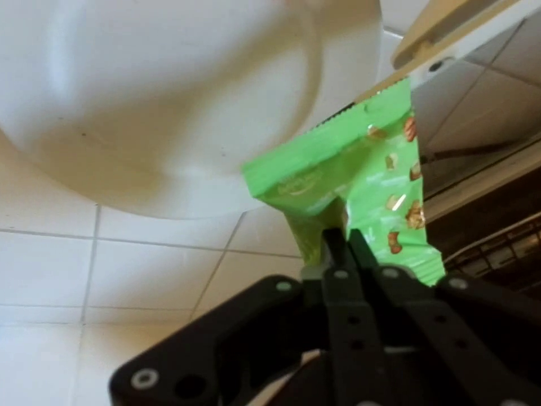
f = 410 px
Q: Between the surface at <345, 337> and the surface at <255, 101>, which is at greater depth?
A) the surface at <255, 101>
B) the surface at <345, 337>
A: A
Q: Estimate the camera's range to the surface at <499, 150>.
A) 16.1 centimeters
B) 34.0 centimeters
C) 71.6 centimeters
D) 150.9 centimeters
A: B
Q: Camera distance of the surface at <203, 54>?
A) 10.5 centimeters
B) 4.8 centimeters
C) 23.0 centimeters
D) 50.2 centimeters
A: C
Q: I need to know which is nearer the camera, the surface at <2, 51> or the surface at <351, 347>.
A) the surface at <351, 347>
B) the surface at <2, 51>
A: A
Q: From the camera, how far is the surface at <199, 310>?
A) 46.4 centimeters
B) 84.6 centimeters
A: A
